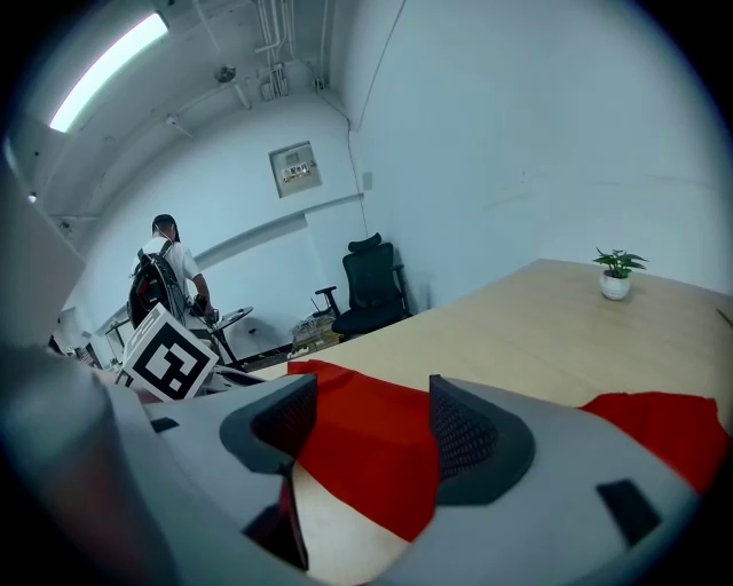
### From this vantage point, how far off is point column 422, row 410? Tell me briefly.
Point column 422, row 410 appears at a camera distance of 0.15 m.

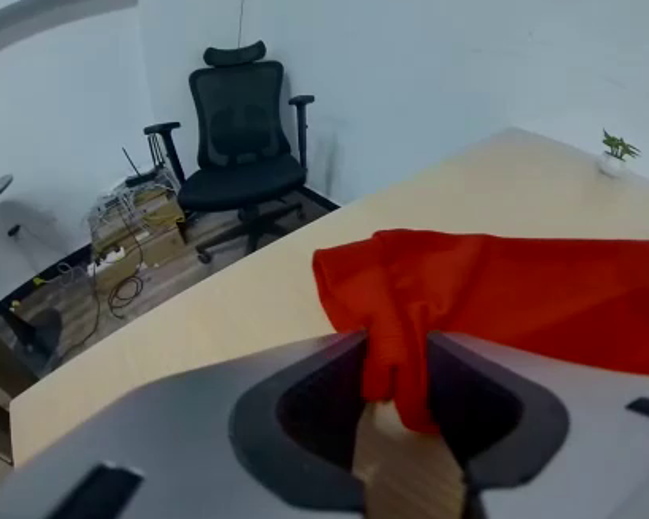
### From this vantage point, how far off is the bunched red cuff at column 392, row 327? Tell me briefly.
The bunched red cuff at column 392, row 327 appears at a camera distance of 0.12 m.

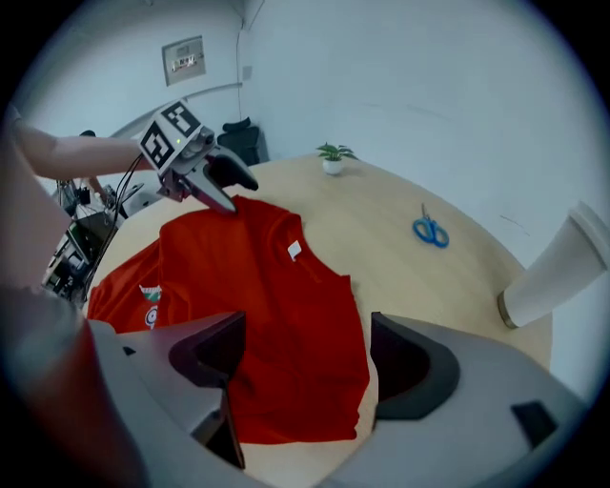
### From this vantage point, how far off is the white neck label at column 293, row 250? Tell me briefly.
The white neck label at column 293, row 250 appears at a camera distance of 0.19 m.

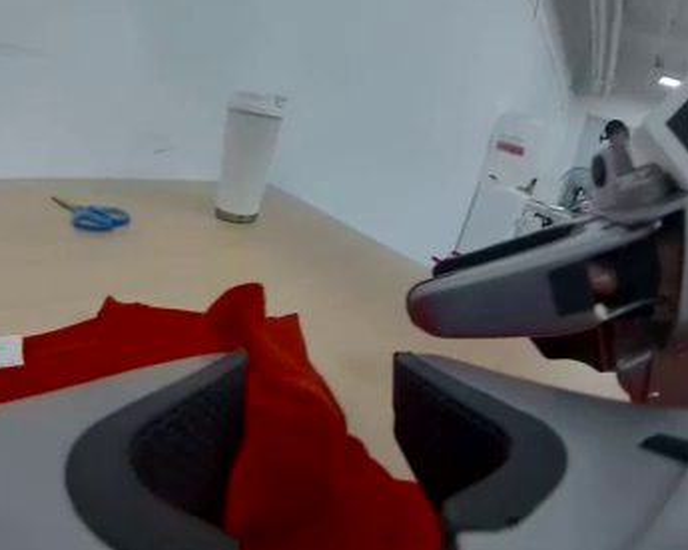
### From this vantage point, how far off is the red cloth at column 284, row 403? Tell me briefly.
The red cloth at column 284, row 403 appears at a camera distance of 0.18 m.

